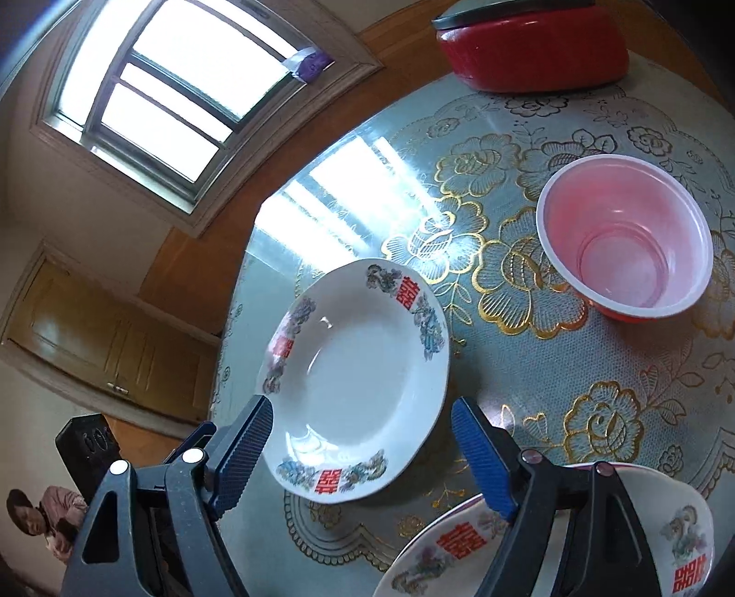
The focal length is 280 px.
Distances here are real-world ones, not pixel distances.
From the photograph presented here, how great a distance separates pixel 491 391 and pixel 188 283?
7.129ft

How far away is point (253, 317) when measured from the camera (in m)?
0.44

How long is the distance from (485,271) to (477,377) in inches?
3.36

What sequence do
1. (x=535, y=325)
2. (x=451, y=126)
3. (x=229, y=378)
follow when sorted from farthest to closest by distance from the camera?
(x=229, y=378) > (x=451, y=126) > (x=535, y=325)

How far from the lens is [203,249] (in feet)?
5.15

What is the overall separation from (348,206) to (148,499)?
1.324 ft

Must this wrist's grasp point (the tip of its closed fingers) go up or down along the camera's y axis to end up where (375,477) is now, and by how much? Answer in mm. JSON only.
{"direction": "down", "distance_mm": 58}

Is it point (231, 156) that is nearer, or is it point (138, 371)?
point (231, 156)

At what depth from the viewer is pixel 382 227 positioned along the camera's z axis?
1.033ft

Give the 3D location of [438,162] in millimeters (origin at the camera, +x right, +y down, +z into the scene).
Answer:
(96, -196, 301)

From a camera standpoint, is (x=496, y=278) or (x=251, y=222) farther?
(x=251, y=222)

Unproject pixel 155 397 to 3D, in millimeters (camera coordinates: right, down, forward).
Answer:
(-1681, 618, 1814)

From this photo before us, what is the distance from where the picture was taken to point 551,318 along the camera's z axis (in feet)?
0.52

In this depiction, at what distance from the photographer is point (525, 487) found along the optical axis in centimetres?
6.1

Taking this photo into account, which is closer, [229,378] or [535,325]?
[535,325]

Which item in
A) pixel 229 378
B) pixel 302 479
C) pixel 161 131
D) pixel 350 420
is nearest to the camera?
pixel 302 479

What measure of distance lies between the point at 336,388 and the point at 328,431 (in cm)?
3.9

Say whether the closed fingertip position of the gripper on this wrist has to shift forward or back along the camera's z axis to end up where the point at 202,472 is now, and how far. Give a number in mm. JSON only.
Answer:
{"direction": "back", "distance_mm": 62}

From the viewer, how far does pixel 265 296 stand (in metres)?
0.44

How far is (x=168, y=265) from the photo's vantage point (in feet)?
5.41

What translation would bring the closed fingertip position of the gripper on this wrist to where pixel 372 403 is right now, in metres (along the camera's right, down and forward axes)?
(0.007, 0.028, 0.085)

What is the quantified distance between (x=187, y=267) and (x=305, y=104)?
1352 millimetres

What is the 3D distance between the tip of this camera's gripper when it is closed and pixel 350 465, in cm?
8.3

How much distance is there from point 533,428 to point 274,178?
1.43 m

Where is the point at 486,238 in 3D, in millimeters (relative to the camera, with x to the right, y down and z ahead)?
(107, -71, 218)

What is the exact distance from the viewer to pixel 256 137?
1.04 meters

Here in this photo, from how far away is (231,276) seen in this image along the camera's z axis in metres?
1.79
